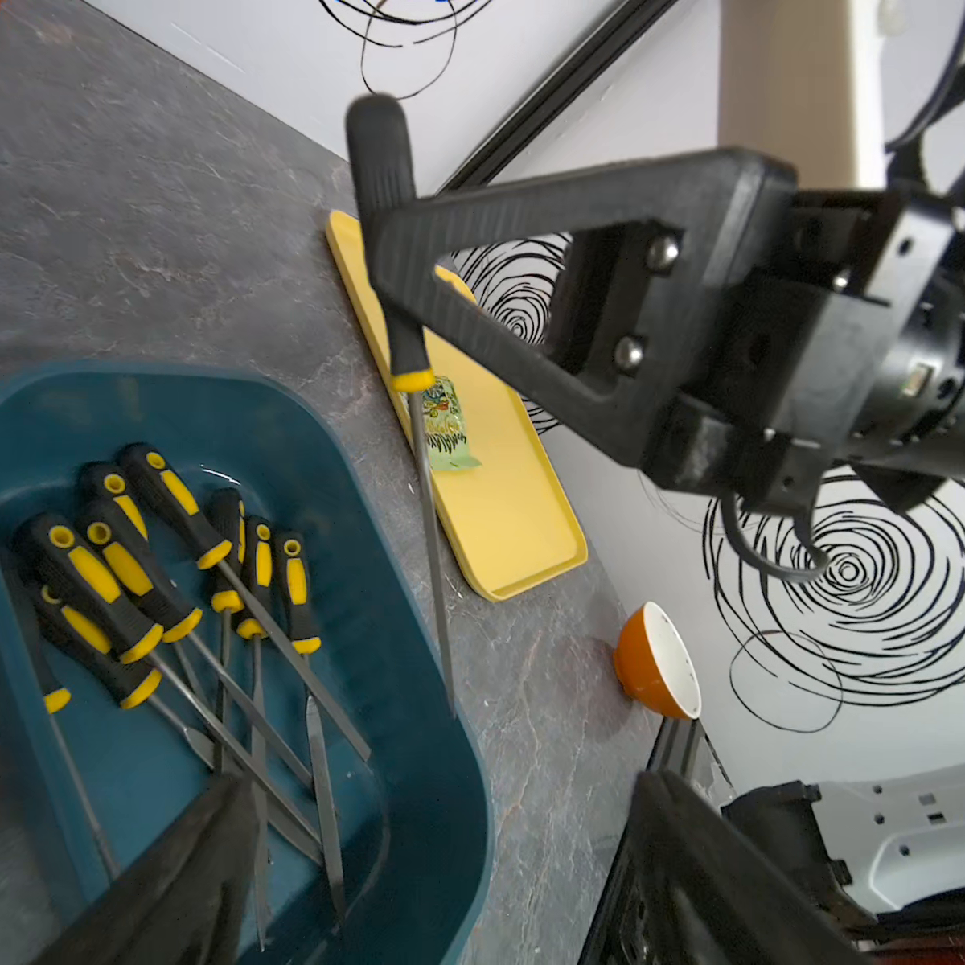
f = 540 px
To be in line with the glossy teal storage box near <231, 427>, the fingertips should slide 0.110 m to the left.
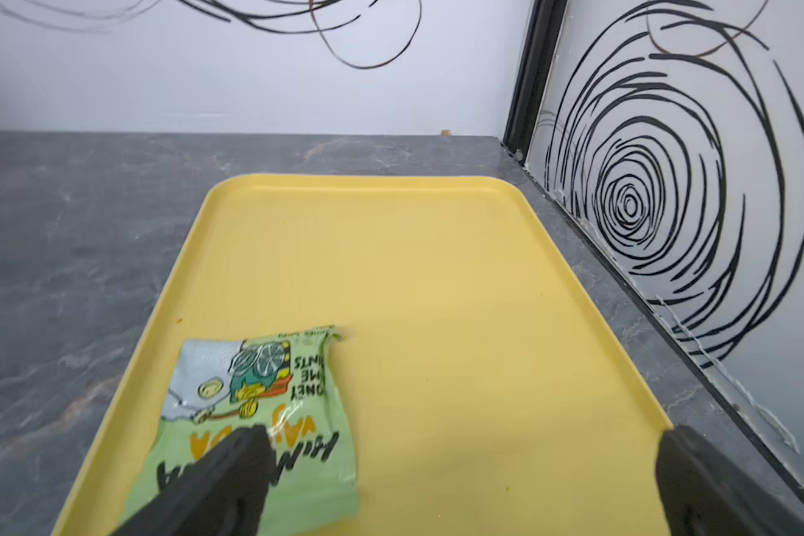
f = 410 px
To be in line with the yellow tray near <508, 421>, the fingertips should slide 0.023 m to the right.
